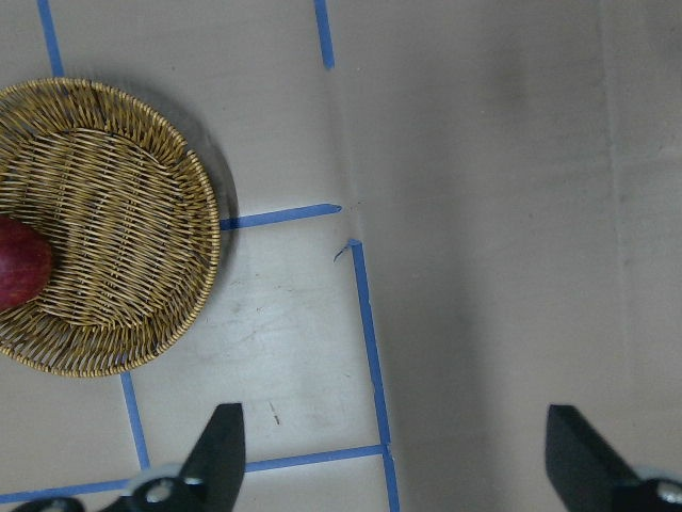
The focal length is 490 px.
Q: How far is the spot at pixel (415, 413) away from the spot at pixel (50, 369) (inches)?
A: Roughly 13.0 inches in a straight line.
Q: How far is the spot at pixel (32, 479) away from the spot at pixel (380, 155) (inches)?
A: Roughly 18.2 inches in a straight line.
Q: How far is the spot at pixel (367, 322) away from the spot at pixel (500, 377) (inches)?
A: Roughly 5.3 inches in a straight line.
